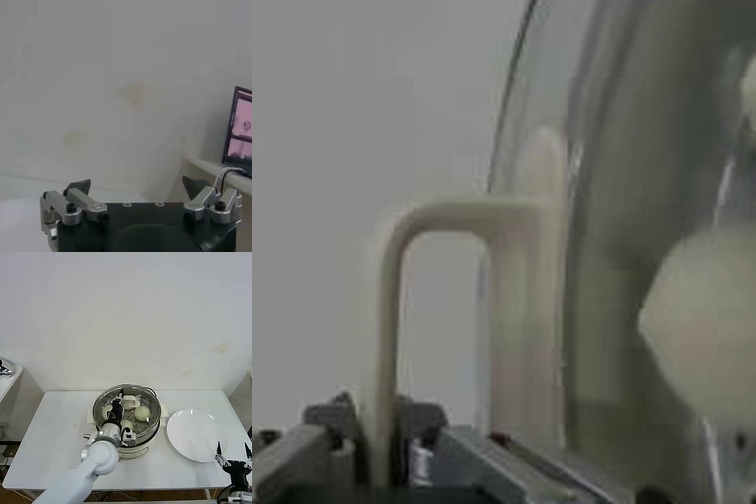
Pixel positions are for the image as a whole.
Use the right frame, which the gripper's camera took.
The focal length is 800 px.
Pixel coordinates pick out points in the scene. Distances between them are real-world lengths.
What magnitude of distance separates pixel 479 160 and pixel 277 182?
14.0cm

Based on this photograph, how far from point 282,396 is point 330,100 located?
203mm

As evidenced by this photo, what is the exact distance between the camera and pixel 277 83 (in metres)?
0.52

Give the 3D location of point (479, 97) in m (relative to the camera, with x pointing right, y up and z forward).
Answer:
(-0.018, 0.107, 0.554)

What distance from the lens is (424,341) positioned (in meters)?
0.54

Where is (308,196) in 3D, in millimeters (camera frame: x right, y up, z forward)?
(-132, 37, 523)

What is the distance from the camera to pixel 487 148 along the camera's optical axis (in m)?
0.55

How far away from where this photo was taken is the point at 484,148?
55.4 centimetres

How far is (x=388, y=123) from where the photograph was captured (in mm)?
537

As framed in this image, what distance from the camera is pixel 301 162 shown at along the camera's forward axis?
0.52 m

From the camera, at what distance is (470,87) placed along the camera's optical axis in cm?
55.2

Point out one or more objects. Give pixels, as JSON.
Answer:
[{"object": "cover", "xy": [638, 107]}]

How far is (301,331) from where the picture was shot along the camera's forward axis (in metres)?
0.52
